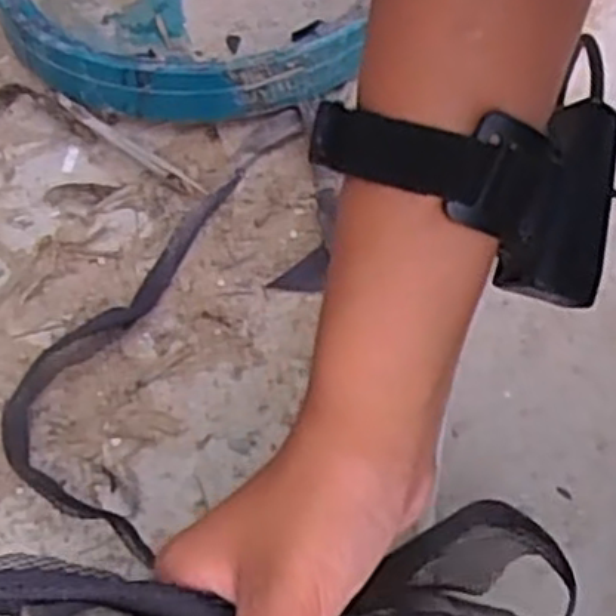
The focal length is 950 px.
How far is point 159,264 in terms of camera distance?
1.755ft

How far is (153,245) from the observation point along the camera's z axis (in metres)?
0.55

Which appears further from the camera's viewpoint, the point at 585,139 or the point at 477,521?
the point at 477,521

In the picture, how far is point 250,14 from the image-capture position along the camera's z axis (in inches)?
23.82

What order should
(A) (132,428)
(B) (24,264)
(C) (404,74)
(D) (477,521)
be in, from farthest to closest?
(B) (24,264), (A) (132,428), (D) (477,521), (C) (404,74)

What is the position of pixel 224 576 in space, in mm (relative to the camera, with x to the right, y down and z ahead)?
(-27, 85, 306)

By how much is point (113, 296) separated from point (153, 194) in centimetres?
7.3

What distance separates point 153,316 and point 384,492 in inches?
9.80

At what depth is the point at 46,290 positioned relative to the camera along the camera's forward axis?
528 mm

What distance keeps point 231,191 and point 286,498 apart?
0.978 ft

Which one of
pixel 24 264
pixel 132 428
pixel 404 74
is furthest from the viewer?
pixel 24 264

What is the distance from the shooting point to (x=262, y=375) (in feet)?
1.67

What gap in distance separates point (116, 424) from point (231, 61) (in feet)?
0.77

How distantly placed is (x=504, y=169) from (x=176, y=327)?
10.48 inches

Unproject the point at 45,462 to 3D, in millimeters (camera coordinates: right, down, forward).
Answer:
(-133, 78, 476)

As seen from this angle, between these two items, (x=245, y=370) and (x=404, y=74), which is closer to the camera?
(x=404, y=74)

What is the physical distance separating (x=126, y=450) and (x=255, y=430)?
0.07m

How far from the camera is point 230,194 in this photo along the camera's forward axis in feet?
1.85

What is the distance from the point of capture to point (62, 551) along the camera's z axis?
1.502 ft

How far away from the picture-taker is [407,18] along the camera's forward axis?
0.28 meters

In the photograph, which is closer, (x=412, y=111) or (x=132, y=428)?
(x=412, y=111)

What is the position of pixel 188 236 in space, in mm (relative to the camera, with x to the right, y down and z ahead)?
(-69, -42, 546)

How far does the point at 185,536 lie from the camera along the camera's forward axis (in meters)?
0.32
